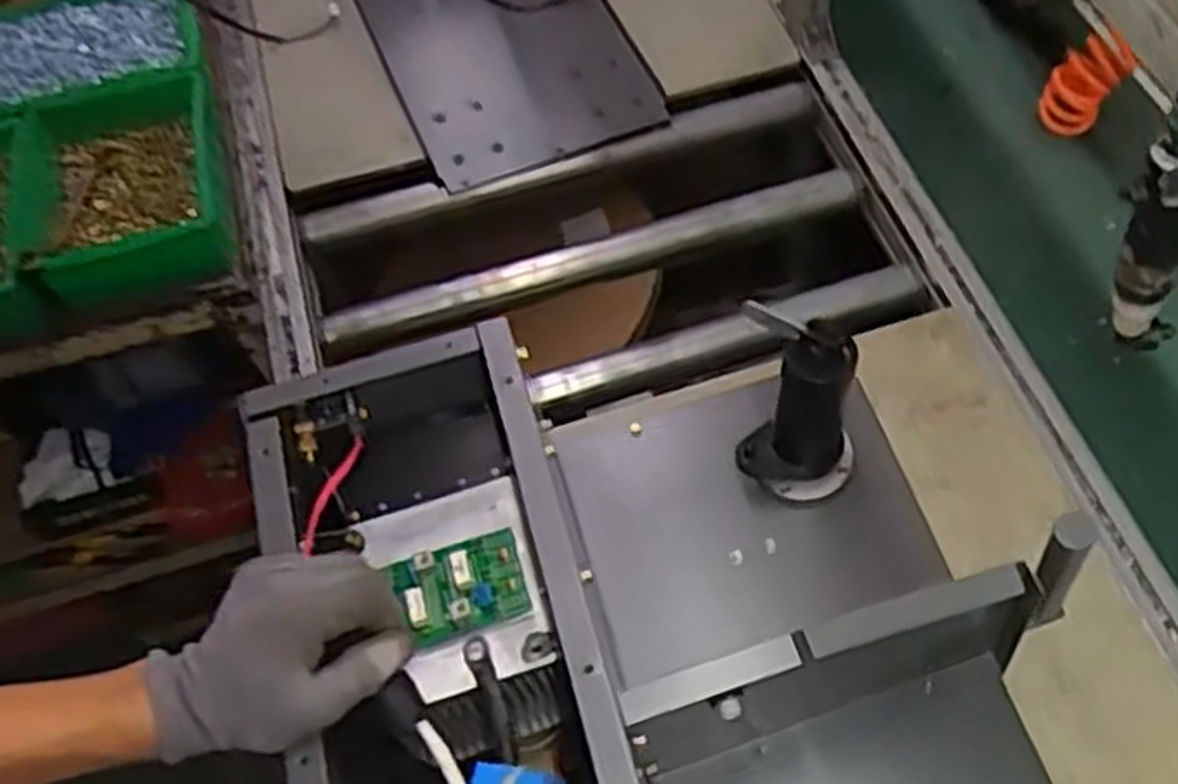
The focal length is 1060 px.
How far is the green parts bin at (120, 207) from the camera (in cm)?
105.1
